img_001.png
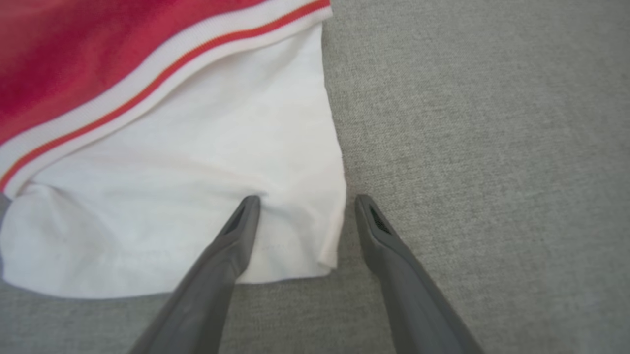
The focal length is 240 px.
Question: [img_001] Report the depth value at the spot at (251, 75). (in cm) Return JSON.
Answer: {"estimate_cm": 11}

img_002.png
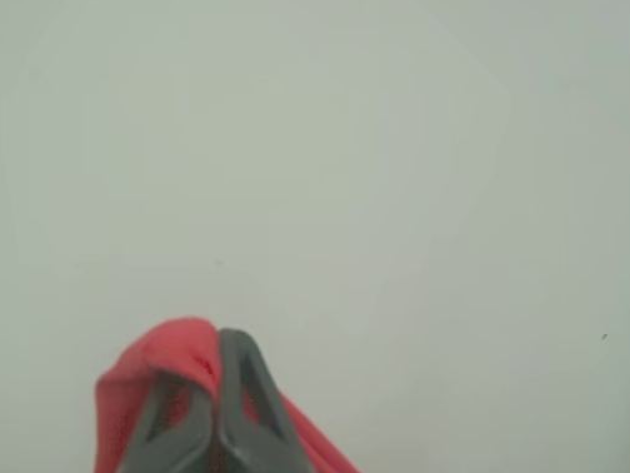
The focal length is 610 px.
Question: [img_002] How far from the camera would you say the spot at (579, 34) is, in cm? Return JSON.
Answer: {"estimate_cm": 54}

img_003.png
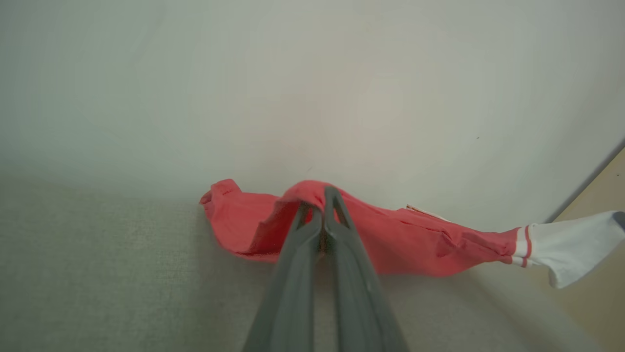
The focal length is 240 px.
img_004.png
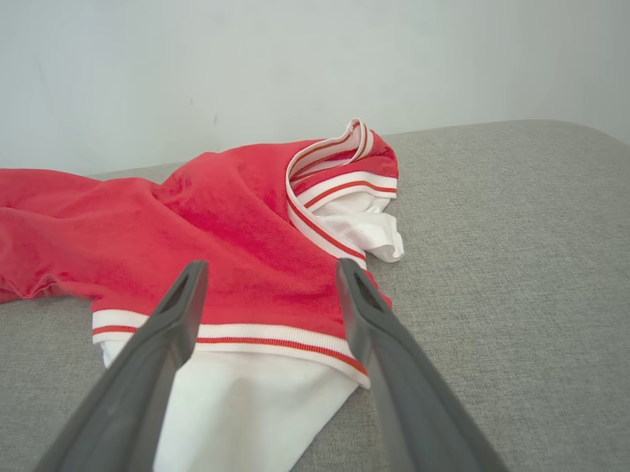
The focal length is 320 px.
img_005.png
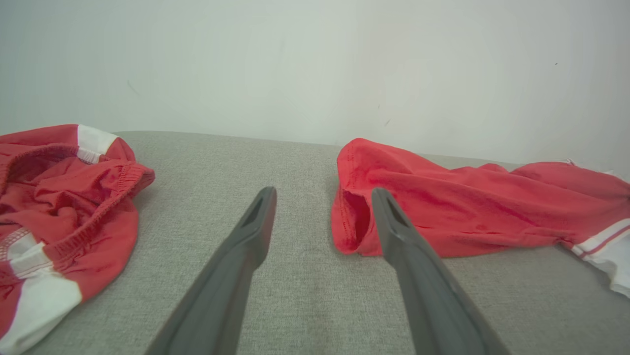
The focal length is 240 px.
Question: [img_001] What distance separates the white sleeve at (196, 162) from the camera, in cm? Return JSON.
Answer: {"estimate_cm": 10}

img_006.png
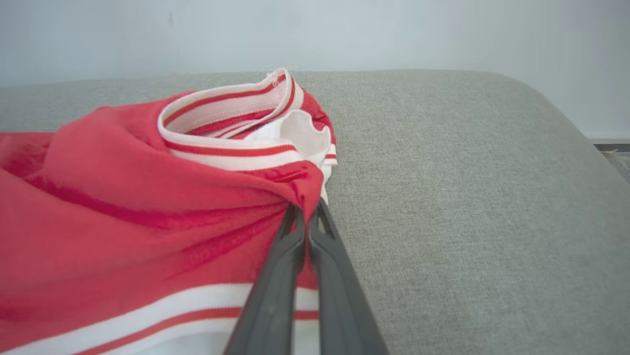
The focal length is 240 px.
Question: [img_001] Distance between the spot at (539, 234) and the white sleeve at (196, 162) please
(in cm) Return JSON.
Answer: {"estimate_cm": 14}

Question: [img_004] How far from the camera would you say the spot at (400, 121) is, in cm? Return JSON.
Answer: {"estimate_cm": 59}

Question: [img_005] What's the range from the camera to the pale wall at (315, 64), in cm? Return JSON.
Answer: {"estimate_cm": 51}

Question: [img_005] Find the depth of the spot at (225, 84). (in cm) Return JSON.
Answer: {"estimate_cm": 51}

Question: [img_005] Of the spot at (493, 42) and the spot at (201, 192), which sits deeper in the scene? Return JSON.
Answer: {"estimate": "spot at (493, 42)"}

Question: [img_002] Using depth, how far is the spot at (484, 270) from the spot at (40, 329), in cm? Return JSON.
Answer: {"estimate_cm": 34}

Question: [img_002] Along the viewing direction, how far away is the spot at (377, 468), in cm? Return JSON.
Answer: {"estimate_cm": 44}

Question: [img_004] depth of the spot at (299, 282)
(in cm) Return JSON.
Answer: {"estimate_cm": 18}

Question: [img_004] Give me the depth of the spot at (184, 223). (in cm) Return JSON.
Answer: {"estimate_cm": 21}

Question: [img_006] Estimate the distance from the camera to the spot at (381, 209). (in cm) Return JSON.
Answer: {"estimate_cm": 16}

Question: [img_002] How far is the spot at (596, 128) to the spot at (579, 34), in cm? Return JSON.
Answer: {"estimate_cm": 8}

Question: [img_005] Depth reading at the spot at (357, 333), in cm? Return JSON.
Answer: {"estimate_cm": 16}

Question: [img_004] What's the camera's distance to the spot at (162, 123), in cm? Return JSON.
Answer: {"estimate_cm": 56}

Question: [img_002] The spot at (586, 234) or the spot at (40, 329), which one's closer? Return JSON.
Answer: {"estimate": "spot at (40, 329)"}

